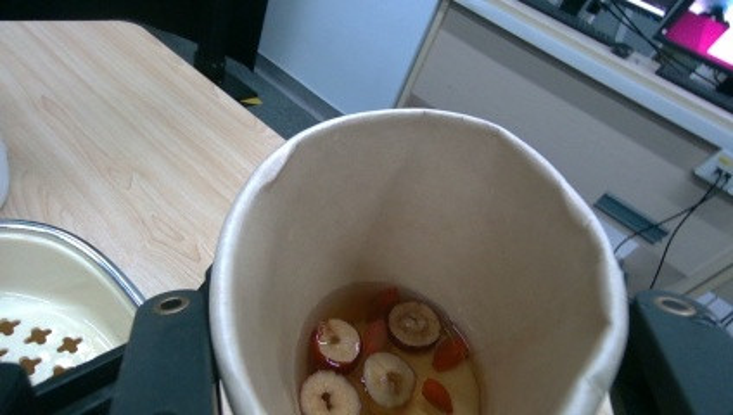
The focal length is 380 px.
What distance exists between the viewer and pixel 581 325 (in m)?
0.071

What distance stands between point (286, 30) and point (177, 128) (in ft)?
4.591

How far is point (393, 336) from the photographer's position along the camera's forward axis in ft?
0.414

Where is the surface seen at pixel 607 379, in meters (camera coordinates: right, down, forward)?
(0.037, 0.026, 0.057)

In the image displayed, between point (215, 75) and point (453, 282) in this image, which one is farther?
point (215, 75)

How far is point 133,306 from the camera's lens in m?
0.132

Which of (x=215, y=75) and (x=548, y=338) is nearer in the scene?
(x=548, y=338)

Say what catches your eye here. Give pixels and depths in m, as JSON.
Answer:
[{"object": "cup", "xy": [483, 199], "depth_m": 0.103}]

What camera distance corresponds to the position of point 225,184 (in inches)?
14.69

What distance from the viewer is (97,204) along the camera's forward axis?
0.306 meters

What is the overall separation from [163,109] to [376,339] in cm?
41.0

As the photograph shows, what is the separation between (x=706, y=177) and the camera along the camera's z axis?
1015mm

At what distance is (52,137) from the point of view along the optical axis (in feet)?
1.119

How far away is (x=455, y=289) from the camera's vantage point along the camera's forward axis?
0.425 ft

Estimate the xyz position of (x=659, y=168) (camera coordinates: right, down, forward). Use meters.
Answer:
(0.855, -0.112, 1.085)

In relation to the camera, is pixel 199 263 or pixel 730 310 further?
pixel 730 310

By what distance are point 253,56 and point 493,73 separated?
911mm

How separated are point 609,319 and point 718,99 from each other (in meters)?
1.571
